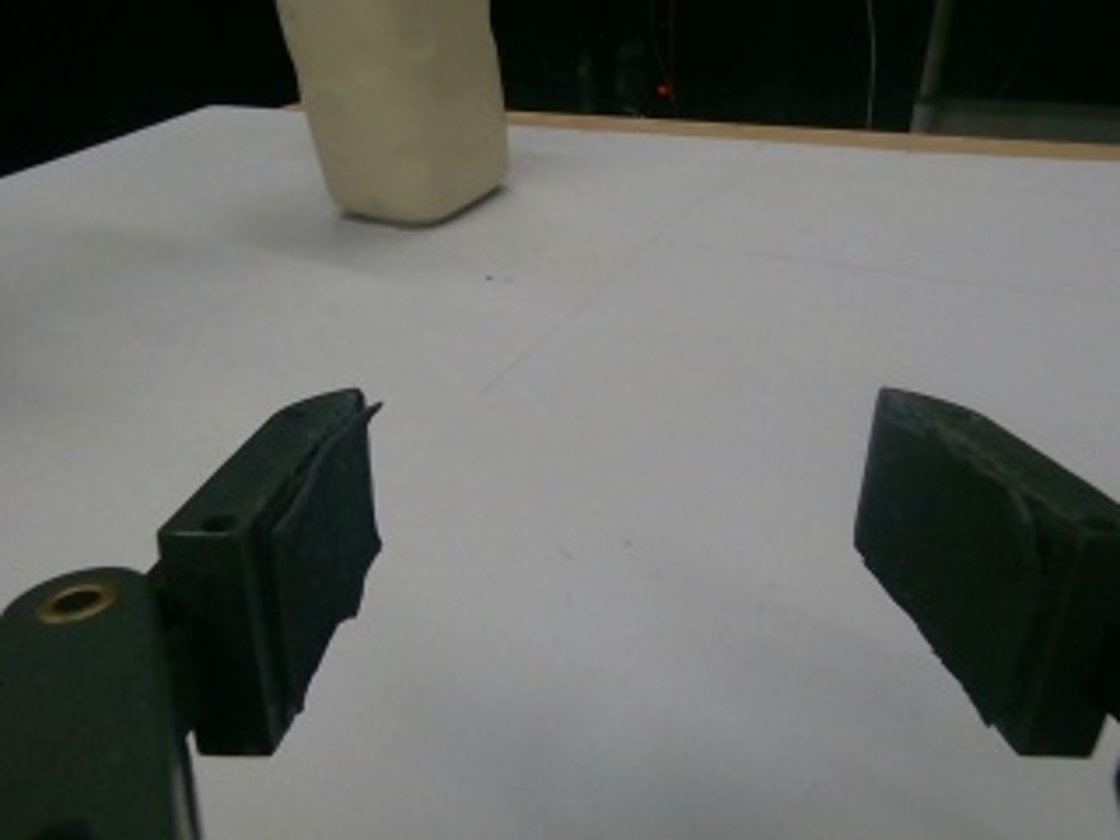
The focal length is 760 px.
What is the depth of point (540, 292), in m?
0.311
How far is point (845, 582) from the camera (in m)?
0.178
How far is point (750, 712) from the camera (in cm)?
15.4
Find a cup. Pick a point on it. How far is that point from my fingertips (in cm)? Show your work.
Where the fingertips would meet: pixel (615, 464), depth ≈ 11.2 cm
Cup: pixel (400, 106), depth ≈ 34.4 cm
Ahead = object depth - fingertip depth = 34.4 - 11.2 = 23.2 cm
Right of the fingertips ≈ -7.9 cm
Down from the fingertips ≈ -14.8 cm
Distance = √(ahead² + right² + down²) = √(23.2² + (-7.9)² + (-14.8)²) = 28.6 cm
